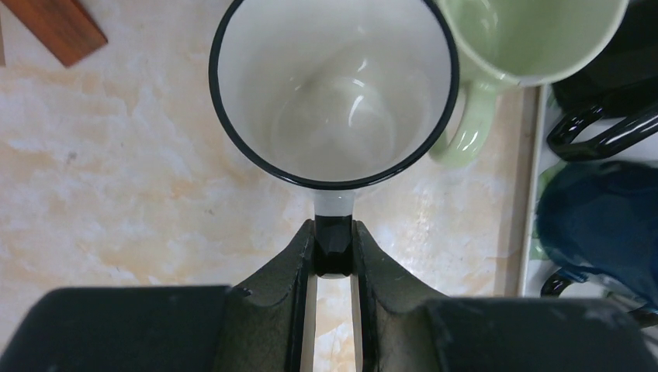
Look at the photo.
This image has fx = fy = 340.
<question>If the gripper swept sideways toward the light green mug near [528, 40], which of its sides, left or right, would the gripper reach last, as seen from the camera?</question>
<answer>right</answer>
<question>Suppose a sheet of paper hides the photo's left half. Would most of the dark blue mug near [597, 208] be hidden?</question>
<answer>no</answer>
<question>During a right-to-left gripper sweep in the camera's view, is the light green mug near [528, 40] reached after or before the gripper's present spot?</question>
<answer>before</answer>
<question>Suppose a grasp at the current spot misses the dark blue mug near [597, 208]. Seen from the camera, which side of the empty grasp is the dark blue mug near [597, 208] on, left or right?</question>
<answer>right</answer>
<question>Scanning the photo bottom row first and moving up, which gets encountered earlier, the black mug near [611, 89] or the dark blue mug near [597, 208]?</question>
<answer>the dark blue mug</answer>
